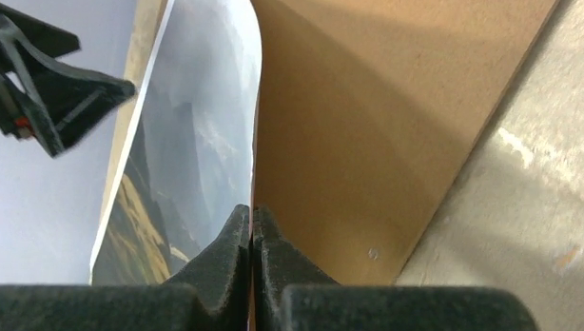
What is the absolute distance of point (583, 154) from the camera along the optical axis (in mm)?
120

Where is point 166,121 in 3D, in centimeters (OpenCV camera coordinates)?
(-10.4, -3.7, 33.6)

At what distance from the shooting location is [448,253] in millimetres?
147

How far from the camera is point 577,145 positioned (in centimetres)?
12.1

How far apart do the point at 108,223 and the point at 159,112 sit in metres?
0.186

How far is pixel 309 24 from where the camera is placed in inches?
8.13

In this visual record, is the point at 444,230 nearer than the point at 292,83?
Yes

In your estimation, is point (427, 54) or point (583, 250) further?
point (427, 54)

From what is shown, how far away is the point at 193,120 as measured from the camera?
0.299 m

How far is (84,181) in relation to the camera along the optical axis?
501mm

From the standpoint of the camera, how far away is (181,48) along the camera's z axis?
1.038ft

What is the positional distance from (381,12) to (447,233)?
3.60 inches

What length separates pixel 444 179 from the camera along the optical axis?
0.149 metres

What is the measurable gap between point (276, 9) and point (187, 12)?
11.1cm

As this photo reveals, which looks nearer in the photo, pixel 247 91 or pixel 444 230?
pixel 444 230

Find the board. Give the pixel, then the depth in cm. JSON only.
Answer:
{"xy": [388, 68], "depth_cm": 17.0}

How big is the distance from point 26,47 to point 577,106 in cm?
26.2

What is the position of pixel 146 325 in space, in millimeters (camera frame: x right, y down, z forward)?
(-11, 13, 31)
